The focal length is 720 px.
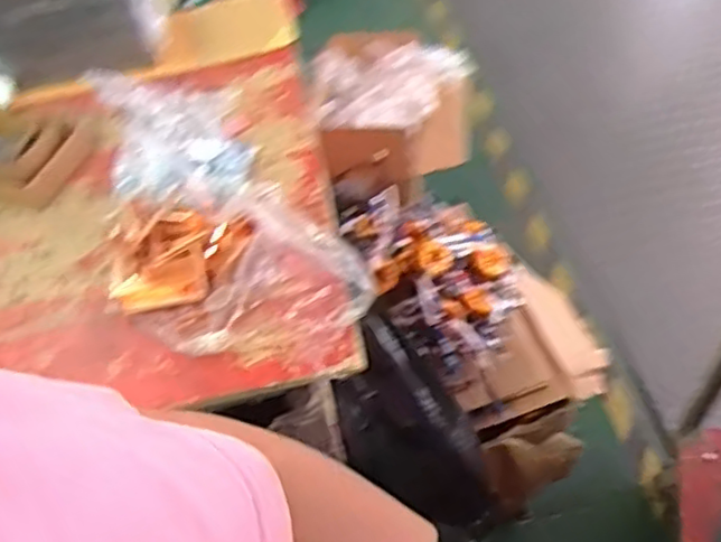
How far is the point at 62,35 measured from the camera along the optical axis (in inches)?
43.93

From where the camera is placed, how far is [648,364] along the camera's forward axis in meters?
1.79

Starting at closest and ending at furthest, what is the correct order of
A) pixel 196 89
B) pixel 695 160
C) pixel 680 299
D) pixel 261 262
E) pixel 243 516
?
1. pixel 243 516
2. pixel 261 262
3. pixel 196 89
4. pixel 680 299
5. pixel 695 160

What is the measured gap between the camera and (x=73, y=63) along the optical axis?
1.17m

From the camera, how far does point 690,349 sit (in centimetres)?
176.1

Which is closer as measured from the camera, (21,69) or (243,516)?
(243,516)

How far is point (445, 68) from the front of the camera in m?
1.94

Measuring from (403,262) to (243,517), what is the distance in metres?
0.93

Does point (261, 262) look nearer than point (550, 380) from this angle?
Yes

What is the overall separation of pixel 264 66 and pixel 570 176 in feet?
4.26

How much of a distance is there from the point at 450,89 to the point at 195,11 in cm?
88.7

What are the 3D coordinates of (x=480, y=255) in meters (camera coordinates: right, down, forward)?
(0.209, -0.026, 1.244)

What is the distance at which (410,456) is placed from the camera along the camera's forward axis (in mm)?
1097

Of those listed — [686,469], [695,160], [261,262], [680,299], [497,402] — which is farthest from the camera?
[695,160]

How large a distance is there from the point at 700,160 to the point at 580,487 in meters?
1.11

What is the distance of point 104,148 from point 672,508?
1.20 m

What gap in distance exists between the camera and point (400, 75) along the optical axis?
6.387ft

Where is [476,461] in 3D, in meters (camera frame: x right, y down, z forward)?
(0.178, 0.294, 1.103)

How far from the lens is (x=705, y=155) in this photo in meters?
2.05

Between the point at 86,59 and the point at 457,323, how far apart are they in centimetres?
74.1

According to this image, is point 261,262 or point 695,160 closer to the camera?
point 261,262

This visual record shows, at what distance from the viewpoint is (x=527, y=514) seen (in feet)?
4.75

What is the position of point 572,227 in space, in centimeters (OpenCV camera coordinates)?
(60.9, -12.4, 205.7)
